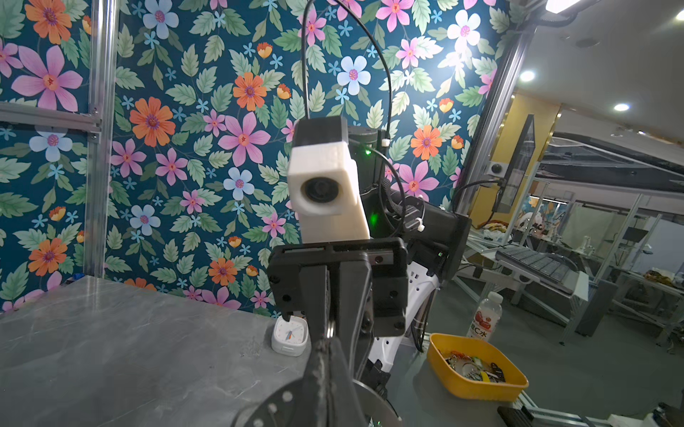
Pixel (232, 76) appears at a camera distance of 636 mm.
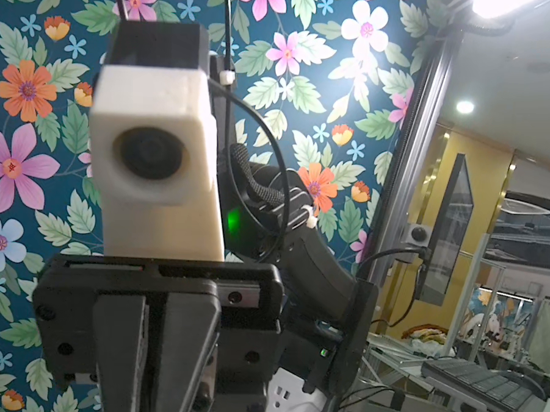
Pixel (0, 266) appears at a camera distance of 615 mm.
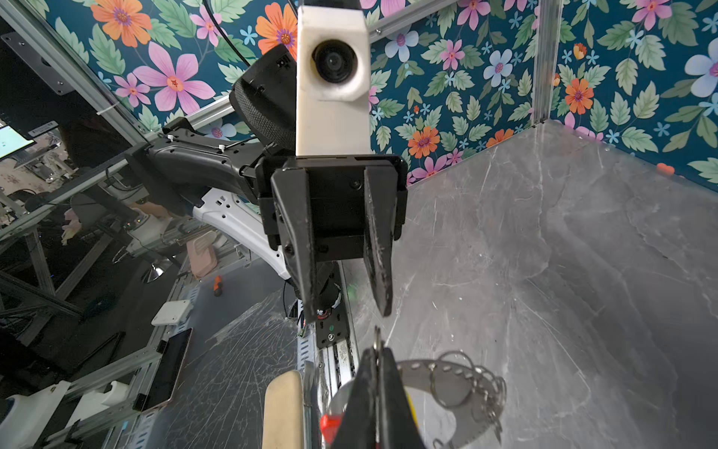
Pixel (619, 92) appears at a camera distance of 568 mm.
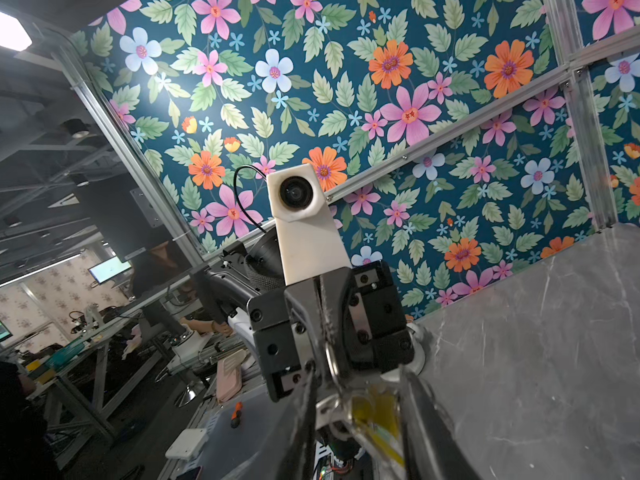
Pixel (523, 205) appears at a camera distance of 658 mm.
